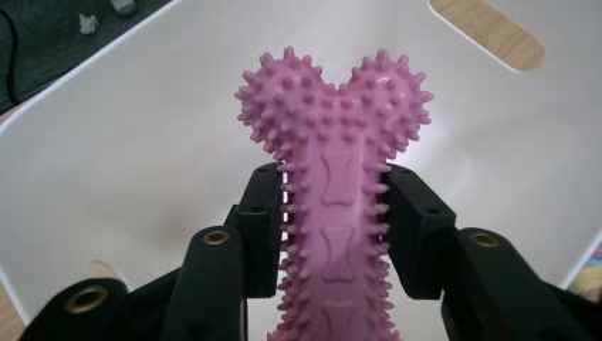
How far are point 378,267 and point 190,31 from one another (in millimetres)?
141

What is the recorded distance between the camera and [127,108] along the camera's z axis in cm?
15.5

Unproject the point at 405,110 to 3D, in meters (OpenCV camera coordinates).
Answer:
(0.027, -0.016, 0.079)

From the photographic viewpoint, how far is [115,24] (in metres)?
1.11

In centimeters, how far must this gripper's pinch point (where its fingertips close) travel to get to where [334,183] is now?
3.8

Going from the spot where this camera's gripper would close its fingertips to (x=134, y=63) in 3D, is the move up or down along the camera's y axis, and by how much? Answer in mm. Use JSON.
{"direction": "up", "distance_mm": 57}

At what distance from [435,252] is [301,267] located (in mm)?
32

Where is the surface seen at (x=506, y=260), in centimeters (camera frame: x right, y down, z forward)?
(4.1, 1.8, 6.1)

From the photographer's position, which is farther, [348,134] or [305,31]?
[305,31]

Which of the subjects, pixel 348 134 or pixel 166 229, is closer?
pixel 348 134

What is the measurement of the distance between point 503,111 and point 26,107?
0.882 feet

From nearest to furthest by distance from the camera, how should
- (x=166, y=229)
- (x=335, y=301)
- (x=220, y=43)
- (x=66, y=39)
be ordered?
(x=335, y=301) < (x=220, y=43) < (x=166, y=229) < (x=66, y=39)

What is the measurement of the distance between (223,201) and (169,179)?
0.162 feet

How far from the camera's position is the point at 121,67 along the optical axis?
0.451 ft

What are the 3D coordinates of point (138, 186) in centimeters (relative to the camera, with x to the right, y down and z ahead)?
(-10.4, 1.0, 19.5)

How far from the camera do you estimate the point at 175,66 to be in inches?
6.29

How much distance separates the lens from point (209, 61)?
175 mm

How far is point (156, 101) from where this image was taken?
166 millimetres

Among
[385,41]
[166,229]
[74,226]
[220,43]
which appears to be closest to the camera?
[74,226]

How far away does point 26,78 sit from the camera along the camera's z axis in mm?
1034

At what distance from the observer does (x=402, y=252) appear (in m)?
0.08

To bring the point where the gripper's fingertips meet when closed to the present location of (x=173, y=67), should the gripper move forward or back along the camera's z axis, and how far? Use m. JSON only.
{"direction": "forward", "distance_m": 0.046}

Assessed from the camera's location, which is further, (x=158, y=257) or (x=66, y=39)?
(x=66, y=39)

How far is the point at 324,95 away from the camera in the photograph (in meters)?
0.08

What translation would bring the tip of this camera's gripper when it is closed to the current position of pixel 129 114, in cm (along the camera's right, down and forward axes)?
(-9.8, -3.7, 4.5)
